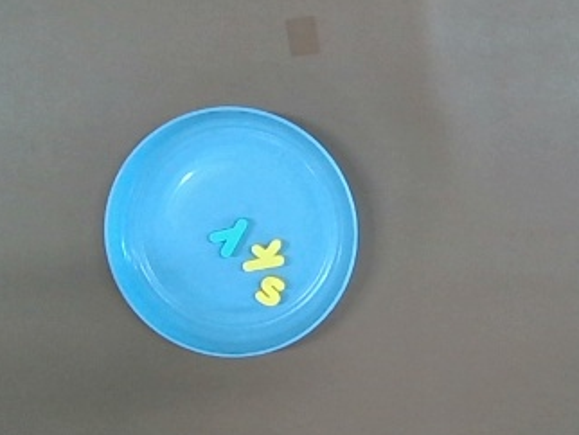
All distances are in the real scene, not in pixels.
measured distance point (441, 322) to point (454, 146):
14.7 centimetres
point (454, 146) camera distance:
55.4 centimetres
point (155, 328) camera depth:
57.1 centimetres
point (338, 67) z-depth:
55.5 centimetres
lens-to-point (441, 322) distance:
57.3 centimetres
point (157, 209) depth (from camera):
57.2 centimetres
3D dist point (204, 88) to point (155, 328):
19.5 centimetres
